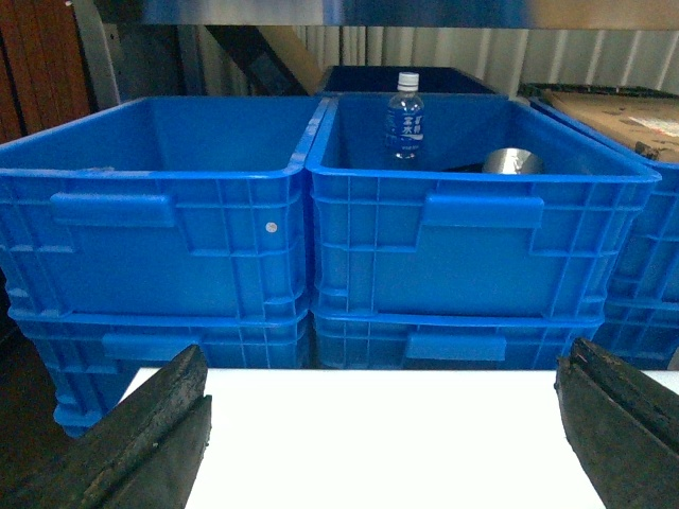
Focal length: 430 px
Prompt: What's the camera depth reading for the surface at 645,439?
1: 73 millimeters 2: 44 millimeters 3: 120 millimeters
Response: 1

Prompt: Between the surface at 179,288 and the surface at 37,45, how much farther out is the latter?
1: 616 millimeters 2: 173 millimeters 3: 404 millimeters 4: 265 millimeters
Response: 3

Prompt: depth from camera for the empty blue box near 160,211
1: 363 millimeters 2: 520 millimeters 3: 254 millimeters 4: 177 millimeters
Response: 1

